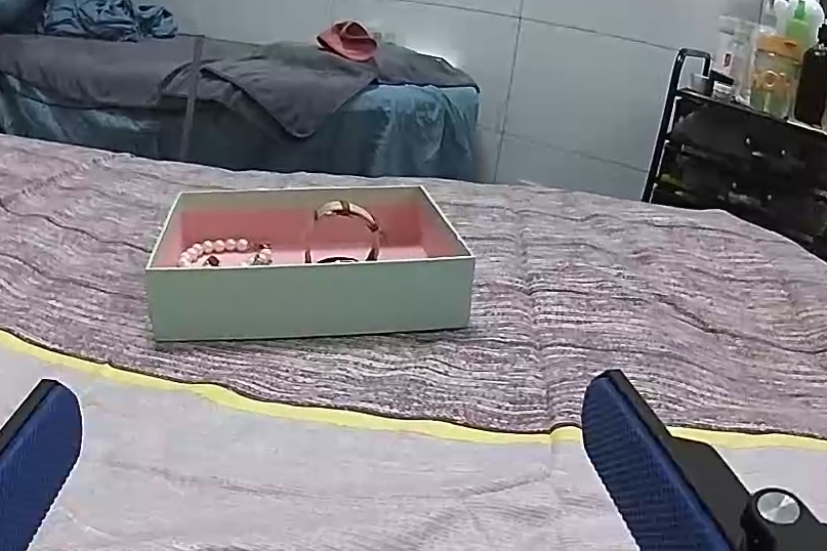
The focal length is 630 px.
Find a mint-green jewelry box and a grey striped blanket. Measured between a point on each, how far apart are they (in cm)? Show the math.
Mint-green jewelry box: at (309, 297), depth ≈ 37.0 cm
Grey striped blanket: at (643, 321), depth ≈ 38.5 cm
Gap in the image plane ≈ 22.5 cm
Depth gap = 38.5 − 37.0 = 1.5 cm
Straight-line distance = √(gap in the image plane² + depth gap²) = √(22.5² + 1.5²) = 22.5 cm
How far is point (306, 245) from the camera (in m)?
0.513
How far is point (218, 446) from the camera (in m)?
0.275
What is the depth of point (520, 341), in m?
0.367
